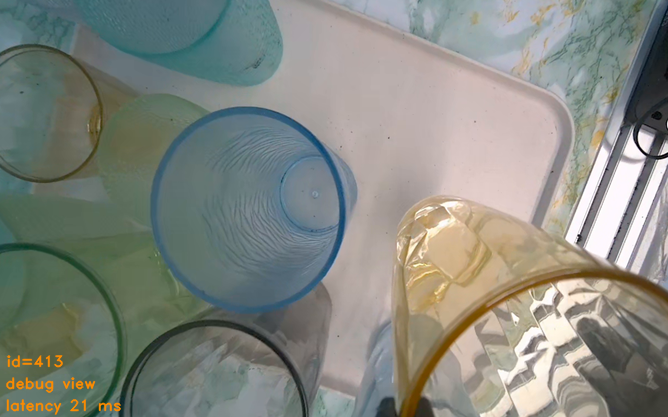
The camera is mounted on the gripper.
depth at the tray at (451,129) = 11.1 in
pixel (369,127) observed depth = 11.5 in
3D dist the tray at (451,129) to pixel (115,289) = 9.1 in
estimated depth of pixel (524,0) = 10.5 in
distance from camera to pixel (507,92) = 10.7 in
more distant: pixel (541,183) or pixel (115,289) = pixel (541,183)
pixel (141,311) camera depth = 7.7 in
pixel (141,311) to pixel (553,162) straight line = 11.3 in
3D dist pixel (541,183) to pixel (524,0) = 5.4 in
